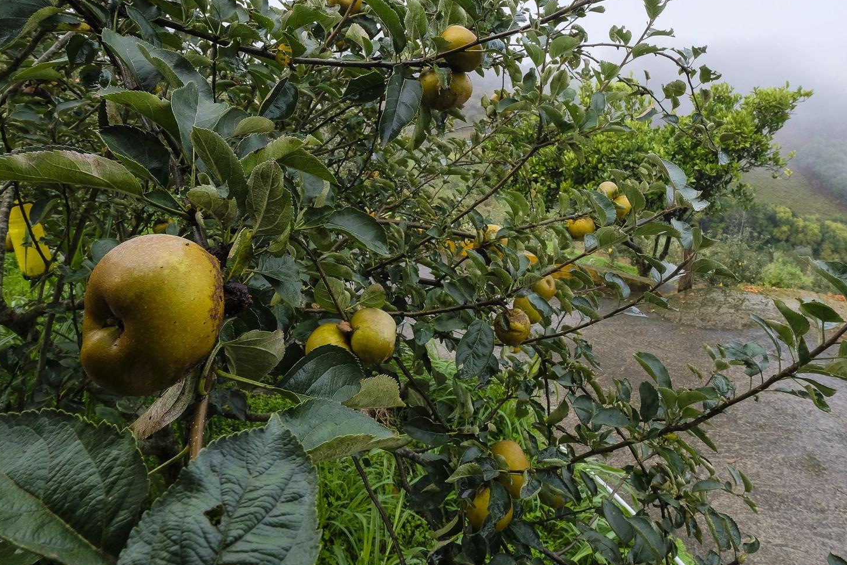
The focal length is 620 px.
The yellow apple @ [150, 313] is at a depth of 27.7 cm.
The depth of the large green leaf @ [50, 483] is 20.1 cm.
The direct distance between the yellow apple @ [150, 313] and the large green leaf @ [50, 483] works out to 8.7 cm.
In reality, the yellow apple @ [150, 313] is 7.8 cm wide.
